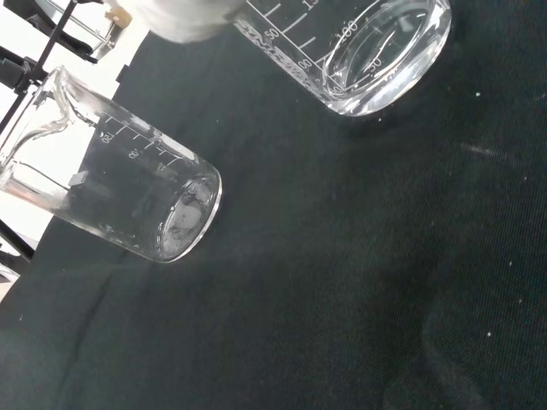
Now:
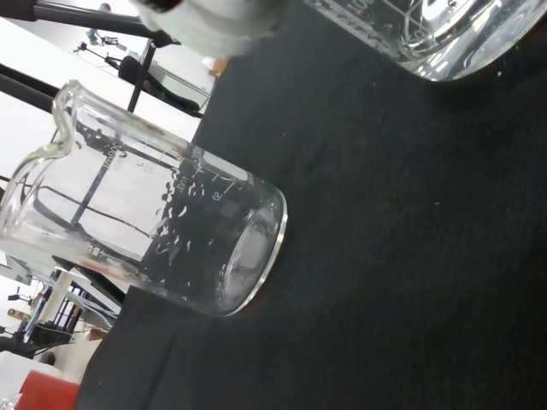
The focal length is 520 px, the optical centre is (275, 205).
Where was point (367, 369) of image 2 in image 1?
[282, 294]
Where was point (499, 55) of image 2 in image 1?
[381, 107]
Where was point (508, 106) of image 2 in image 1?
[382, 142]
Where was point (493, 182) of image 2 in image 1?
[368, 188]
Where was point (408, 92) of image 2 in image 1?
[322, 114]
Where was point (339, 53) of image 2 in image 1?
[269, 63]
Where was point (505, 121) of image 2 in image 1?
[379, 151]
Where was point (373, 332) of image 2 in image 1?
[287, 272]
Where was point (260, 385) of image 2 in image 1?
[199, 308]
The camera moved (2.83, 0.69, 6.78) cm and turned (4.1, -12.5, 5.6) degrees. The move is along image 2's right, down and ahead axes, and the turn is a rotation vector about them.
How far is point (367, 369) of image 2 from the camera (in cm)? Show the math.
In image 1: (282, 294)
Lens distortion: small
With the camera's turn undone = (282, 294) rotated by (-4.1, 12.5, -5.6) degrees = (410, 329)
Parallax in x = 410 - 367 = 43 px
Pixels from centre = 410 - 275 = 135 px
Depth = (focal length * move right - pixels from centre * move ahead) / parallax = (520 * 2.83 - 135 * 6.78) / 43 = (1471.6 - 915.3) / 43 = 556.3 / 43 = 12.9 cm
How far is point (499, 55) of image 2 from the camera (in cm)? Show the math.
In image 1: (381, 107)
Lens distortion: small
With the camera's turn undone = (381, 107) rotated by (-4.1, 12.5, -5.6) degrees = (495, 124)
Parallax in y = 124 - 55 = 69 px
Pixels from centre = 124 - 205 = -81 px
Depth = (focal length * move down - pixels from centre * move ahead) / parallax = (520 * 0.69 - (-81) * 6.78) / 69 = (358.8 - (-549.18)) / 69 = 907.98 / 69 = 13.2 cm
